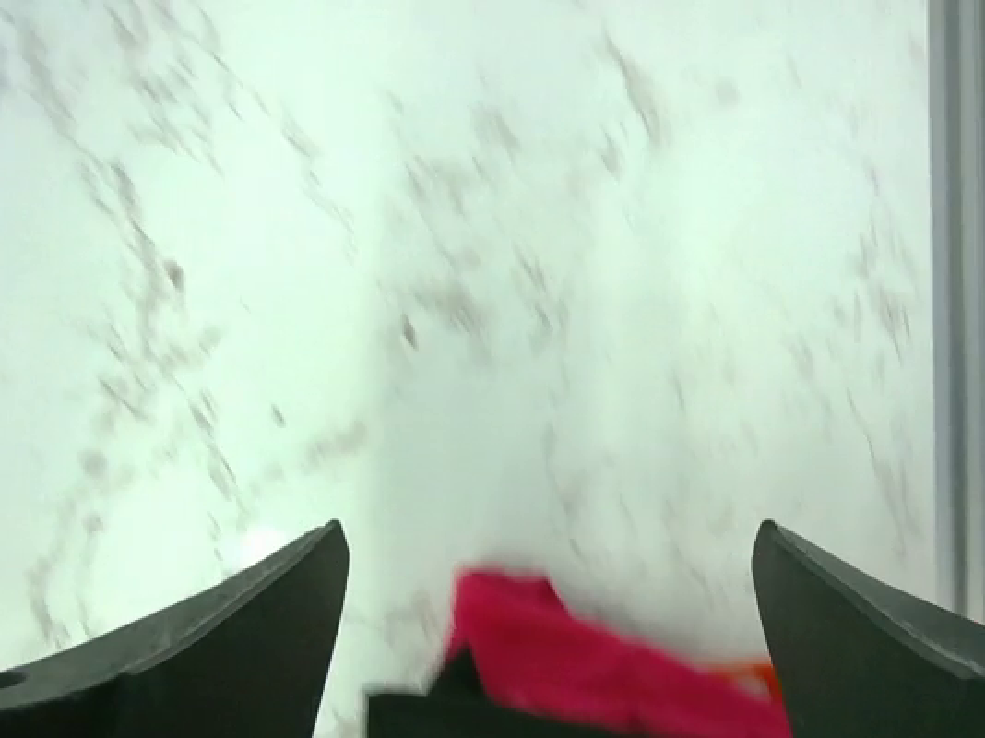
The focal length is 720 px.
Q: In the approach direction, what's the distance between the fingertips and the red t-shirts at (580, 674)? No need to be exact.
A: About 5cm, forward only.
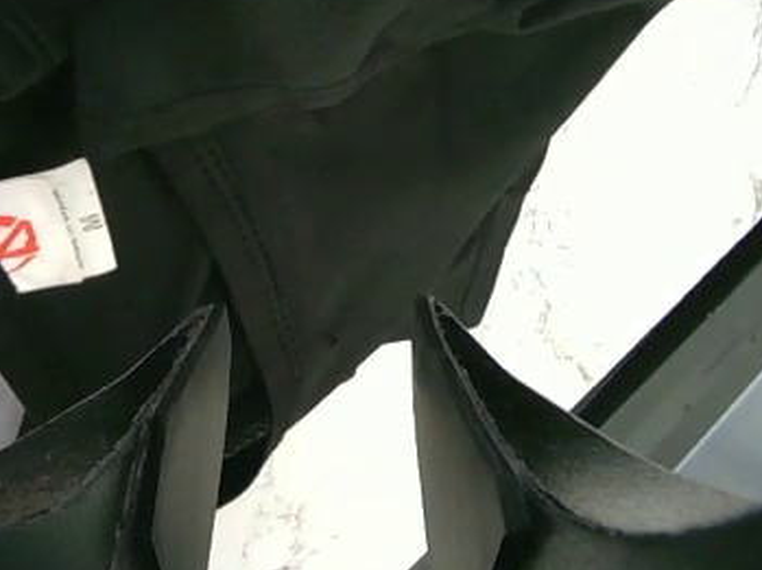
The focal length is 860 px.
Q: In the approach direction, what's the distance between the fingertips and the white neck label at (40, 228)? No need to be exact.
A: About 3cm, forward only.
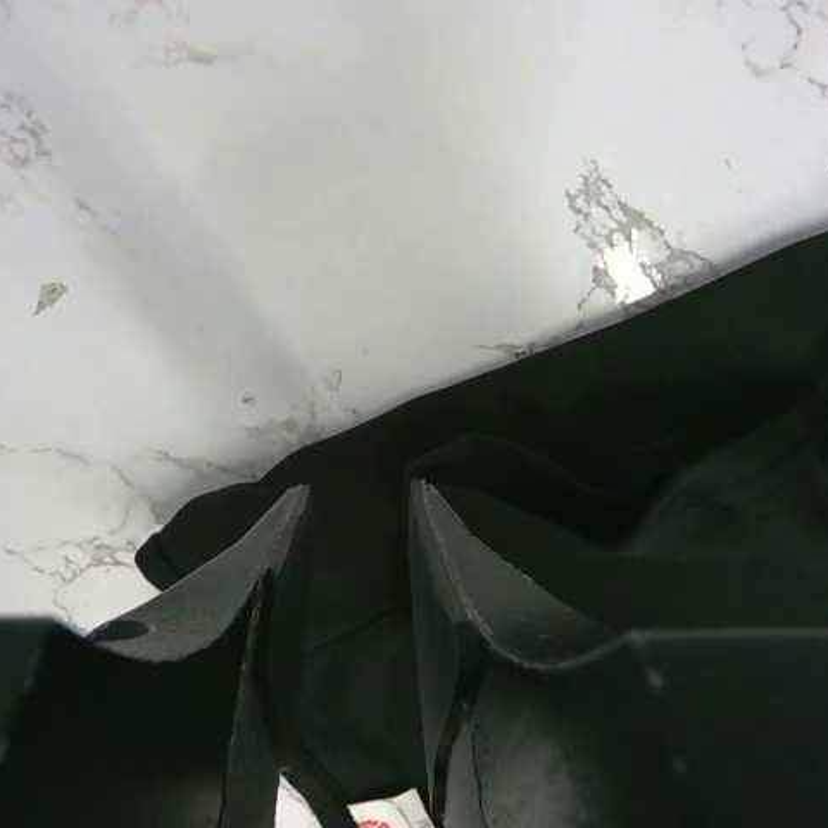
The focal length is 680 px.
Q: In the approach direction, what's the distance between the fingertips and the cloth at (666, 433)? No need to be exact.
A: About 3cm, forward only.
